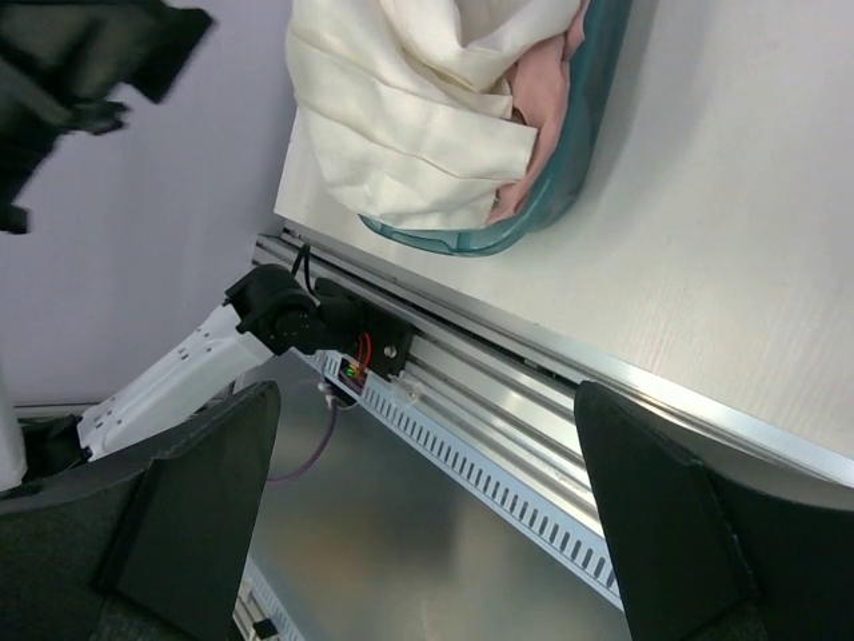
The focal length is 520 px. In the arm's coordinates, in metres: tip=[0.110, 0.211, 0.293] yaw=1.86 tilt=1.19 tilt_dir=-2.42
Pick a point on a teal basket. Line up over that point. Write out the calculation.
Teal basket: pixel (555, 192)
Where the gripper would land: (742, 391)
Offset right in the picture ≈ -0.091 m
Offset up in the picture ≈ 0.143 m
Picture right, in the arm's axes = (cos(yaw), sin(yaw)) = (cos(1.86), sin(1.86)) = (-0.285, 0.958)
Picture up, in the arm's axes = (-sin(yaw), cos(yaw)) = (-0.958, -0.285)
Move = offset right × picture right + offset up × picture up = -0.091 × (-0.285, 0.958) + 0.143 × (-0.958, -0.285) = (-0.111, -0.128) m
Goal = tip + move = (0.110, 0.211) + (-0.111, -0.128) = (-0.001, 0.083) m
Length of the move = √((-0.111)² + (-0.128)²) = 0.169 m
Already lined up (within 0.02 m)? 0.169 ≥ 0.02, so no
